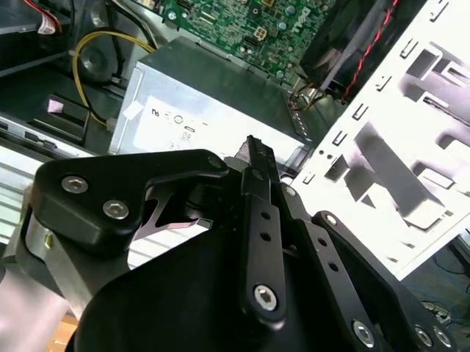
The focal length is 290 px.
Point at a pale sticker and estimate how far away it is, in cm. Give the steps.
Location: (167, 128)
Opposite edges: (139, 120), (203, 141)
Apparent size = sqrt((203 - 139)^2 + (141 - 120)^2) = 67 px
Real size: about 5.0 cm
Distance from the camera = focal length * real size / apparent size = 290 * 5.0 / 67 = 21.6 cm
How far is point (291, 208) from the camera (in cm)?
11.4
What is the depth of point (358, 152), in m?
0.388
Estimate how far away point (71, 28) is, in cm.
31.4
